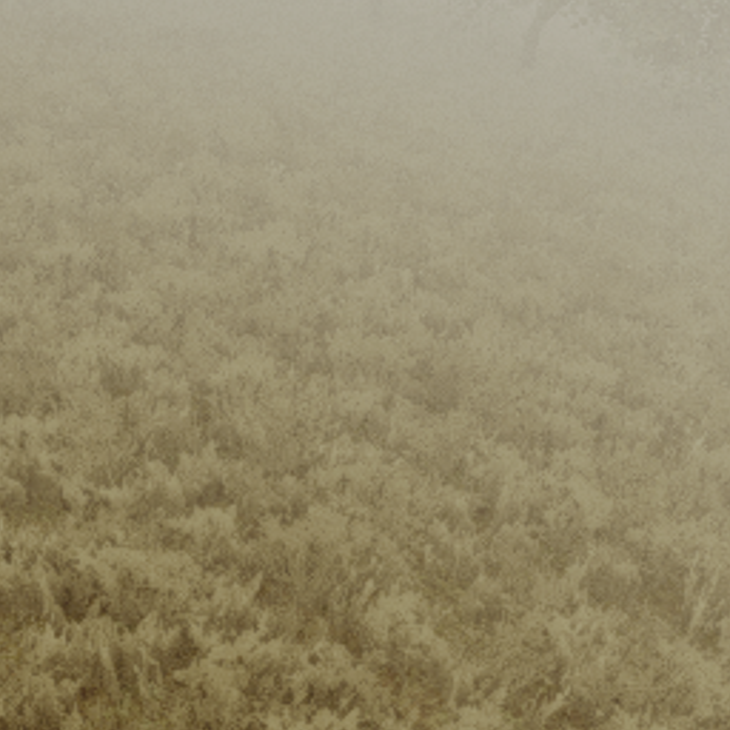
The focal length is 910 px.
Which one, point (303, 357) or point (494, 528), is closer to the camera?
point (494, 528)

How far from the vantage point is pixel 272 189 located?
1094cm

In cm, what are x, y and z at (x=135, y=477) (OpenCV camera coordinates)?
(-164, 81, 632)

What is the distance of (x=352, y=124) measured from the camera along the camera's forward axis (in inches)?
614

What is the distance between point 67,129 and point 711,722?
1103 cm

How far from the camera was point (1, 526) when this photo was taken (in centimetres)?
508

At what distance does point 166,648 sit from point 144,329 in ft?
13.2

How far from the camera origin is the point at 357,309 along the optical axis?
871cm

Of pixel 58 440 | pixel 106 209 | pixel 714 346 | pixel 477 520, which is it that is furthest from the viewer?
pixel 106 209

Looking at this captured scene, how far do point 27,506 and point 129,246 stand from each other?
140 inches

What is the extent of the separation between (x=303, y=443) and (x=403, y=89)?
1364 centimetres

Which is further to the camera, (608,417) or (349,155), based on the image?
(349,155)

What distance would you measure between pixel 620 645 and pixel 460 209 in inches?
298

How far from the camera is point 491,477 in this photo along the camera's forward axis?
22.7 feet

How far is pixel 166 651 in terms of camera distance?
15.7 feet

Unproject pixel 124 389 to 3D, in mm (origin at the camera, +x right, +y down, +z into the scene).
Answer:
(-2017, 211, 7442)

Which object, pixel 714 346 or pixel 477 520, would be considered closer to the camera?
pixel 477 520

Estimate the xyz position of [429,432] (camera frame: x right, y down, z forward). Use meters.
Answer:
(0.46, 0.51, 6.85)

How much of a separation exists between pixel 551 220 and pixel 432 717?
898 cm

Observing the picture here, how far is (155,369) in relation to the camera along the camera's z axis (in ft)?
25.2

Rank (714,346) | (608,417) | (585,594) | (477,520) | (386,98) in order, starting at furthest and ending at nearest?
(386,98)
(714,346)
(608,417)
(477,520)
(585,594)

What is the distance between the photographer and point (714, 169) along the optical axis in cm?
1644

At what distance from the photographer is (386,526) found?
6.12 m
